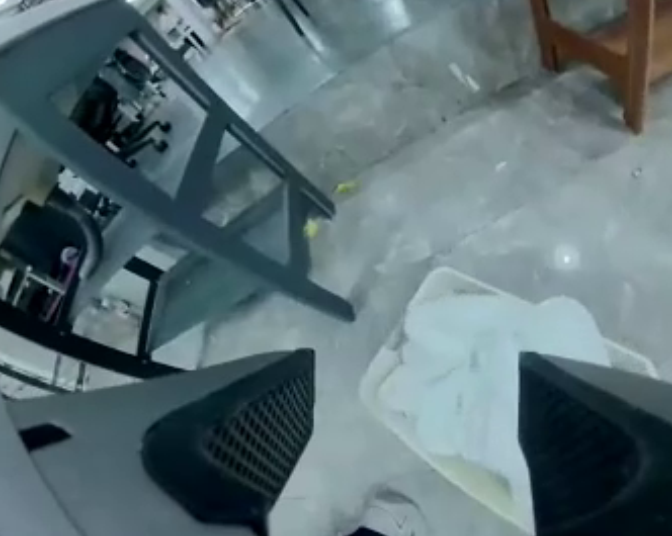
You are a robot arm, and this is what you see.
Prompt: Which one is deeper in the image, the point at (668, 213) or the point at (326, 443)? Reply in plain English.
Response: That's the point at (326, 443).

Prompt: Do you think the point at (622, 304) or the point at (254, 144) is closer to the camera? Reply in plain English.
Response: Going with the point at (622, 304).

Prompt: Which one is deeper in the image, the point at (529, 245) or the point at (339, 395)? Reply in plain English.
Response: That would be the point at (339, 395).

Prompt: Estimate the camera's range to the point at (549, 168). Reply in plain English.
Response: Estimated at 54.5 cm.

